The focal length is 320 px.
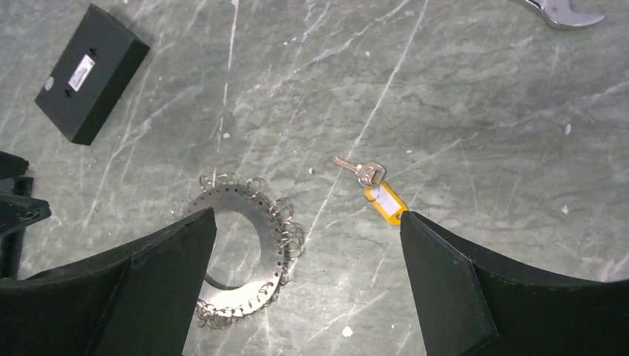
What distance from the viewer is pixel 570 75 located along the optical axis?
0.27 metres

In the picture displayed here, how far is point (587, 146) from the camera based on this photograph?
260mm

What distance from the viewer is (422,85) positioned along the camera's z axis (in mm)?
304

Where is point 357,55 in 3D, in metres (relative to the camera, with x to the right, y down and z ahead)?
(0.037, -0.123, 0.327)

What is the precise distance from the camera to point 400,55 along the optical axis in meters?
0.31

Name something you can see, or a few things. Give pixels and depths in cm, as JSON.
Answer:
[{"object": "table", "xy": [482, 111], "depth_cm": 28.6}, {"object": "yellow-orange tag", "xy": [386, 202], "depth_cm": 30.3}, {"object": "key", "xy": [363, 171], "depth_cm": 31.3}]

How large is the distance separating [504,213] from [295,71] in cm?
24.5

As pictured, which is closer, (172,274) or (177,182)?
(172,274)

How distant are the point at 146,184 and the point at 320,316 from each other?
265mm

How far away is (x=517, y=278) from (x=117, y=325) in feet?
0.30

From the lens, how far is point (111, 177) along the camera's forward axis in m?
0.42

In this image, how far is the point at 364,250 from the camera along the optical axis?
1.014 feet

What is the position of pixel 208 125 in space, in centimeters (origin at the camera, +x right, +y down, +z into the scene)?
(-13.0, -5.9, 37.6)

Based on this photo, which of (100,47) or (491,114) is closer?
(491,114)

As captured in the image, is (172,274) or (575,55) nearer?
(172,274)

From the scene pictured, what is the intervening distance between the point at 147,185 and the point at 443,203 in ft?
1.13

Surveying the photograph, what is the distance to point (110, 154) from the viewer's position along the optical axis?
421mm

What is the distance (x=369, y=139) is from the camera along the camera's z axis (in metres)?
0.32
